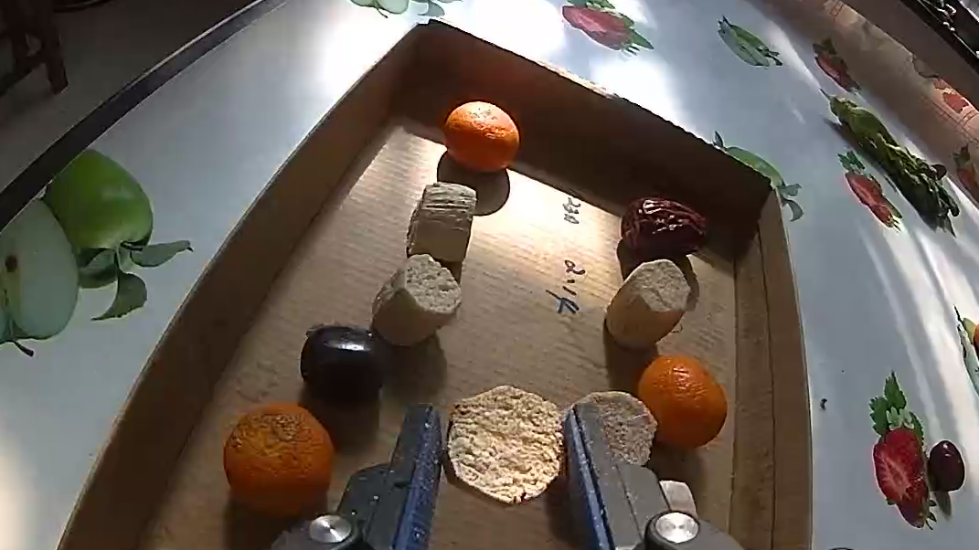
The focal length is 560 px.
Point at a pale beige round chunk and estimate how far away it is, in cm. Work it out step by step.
Pixel: (650, 302)
Opposite edges: (619, 343), (678, 266)
Apparent size = √((678 − 619)² + (343 − 266)²) = 97 px
Physical size ≈ 3.7 cm
Distance = focal length × physical size ÷ apparent size = 560 × 3.7 ÷ 97 = 21.4 cm
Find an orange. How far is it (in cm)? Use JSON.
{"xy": [680, 393], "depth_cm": 18.3}
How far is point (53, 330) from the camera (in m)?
0.14
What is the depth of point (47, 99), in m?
1.05
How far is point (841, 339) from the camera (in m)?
0.28
